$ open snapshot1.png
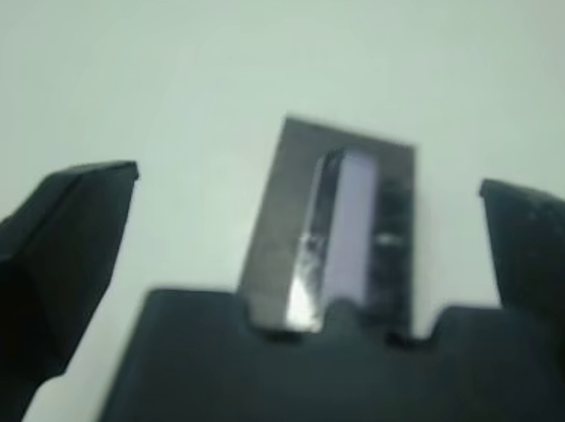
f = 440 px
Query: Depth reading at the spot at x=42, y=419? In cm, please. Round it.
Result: Close to 13cm.
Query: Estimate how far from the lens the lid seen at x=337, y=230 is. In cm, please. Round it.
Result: Approximately 14cm.
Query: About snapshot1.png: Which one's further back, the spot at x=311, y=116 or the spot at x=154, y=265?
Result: My answer is the spot at x=311, y=116.
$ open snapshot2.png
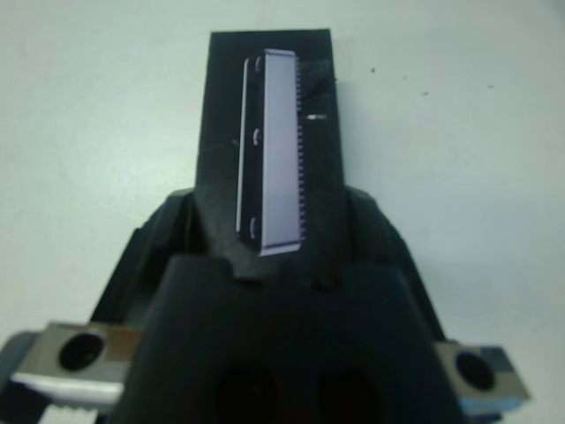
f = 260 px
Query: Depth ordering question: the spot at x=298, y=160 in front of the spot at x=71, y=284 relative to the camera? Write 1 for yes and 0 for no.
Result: 1
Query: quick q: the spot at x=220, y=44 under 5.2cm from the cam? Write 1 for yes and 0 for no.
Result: 0
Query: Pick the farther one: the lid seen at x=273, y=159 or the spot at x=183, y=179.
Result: The spot at x=183, y=179 sits farther back.
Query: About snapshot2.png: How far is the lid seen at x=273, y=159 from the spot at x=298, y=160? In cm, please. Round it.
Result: That's roughly 1cm.
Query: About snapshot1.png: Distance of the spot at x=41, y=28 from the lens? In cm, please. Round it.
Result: 22cm, roughly.
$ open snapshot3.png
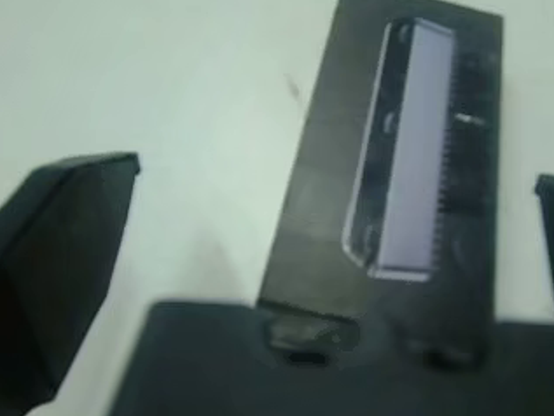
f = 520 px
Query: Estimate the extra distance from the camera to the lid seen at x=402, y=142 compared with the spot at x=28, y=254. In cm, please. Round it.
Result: 5cm behind.
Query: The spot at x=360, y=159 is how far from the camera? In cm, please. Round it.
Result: I'd estimate 13cm.
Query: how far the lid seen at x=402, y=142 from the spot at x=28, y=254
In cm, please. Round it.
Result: Just about 9cm.
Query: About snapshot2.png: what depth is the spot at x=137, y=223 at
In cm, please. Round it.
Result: The camera is 15cm from the spot at x=137, y=223.
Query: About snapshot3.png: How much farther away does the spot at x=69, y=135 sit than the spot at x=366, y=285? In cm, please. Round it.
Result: Around 5cm deeper.
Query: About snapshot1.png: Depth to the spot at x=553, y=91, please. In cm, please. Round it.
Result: Approximately 25cm.
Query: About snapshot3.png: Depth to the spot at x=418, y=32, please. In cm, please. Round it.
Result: Roughly 15cm from the viewpoint.
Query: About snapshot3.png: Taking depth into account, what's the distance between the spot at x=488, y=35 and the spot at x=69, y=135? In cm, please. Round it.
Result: They're about 13cm apart.
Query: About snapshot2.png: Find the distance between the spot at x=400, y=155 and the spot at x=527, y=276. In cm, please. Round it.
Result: About 9cm apart.
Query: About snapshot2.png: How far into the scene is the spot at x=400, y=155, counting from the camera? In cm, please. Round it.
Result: Approximately 14cm.
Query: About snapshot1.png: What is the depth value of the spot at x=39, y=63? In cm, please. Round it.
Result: Maybe 20cm.
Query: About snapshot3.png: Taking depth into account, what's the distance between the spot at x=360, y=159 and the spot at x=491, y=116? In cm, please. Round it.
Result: Looks like 4cm.
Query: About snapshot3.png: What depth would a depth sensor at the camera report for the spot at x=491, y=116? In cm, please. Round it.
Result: I'd say 14cm.
